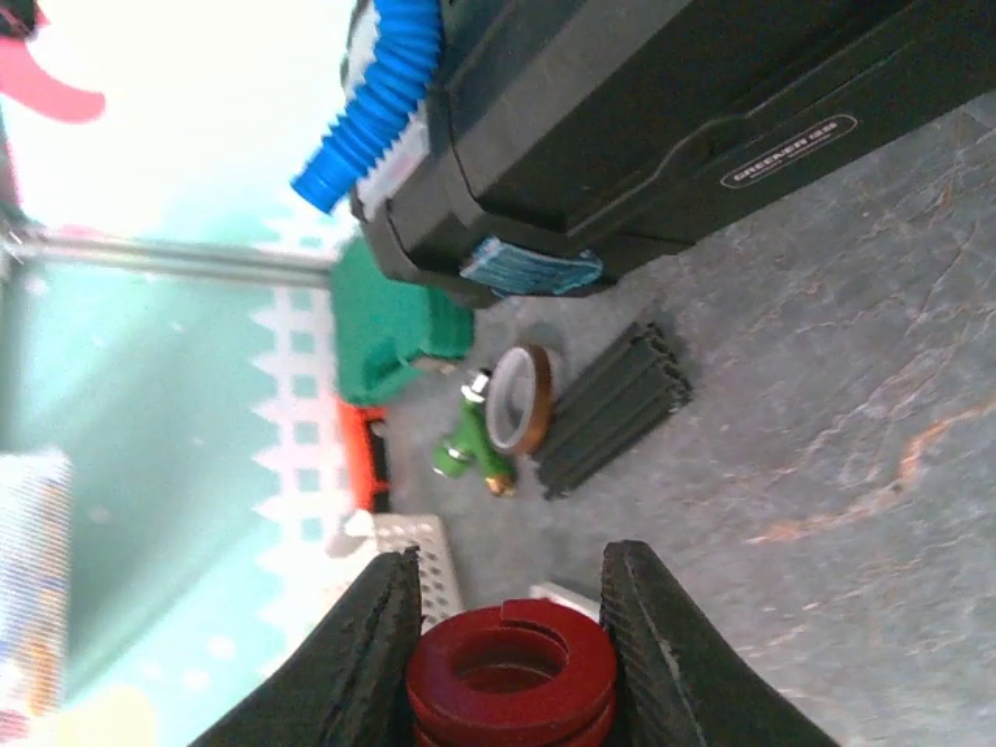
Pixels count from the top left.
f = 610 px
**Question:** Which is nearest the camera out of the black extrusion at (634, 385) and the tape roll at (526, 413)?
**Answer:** The black extrusion

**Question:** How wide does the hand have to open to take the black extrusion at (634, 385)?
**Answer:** 6.0 centimeters

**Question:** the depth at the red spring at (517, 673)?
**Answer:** 9.0 centimeters

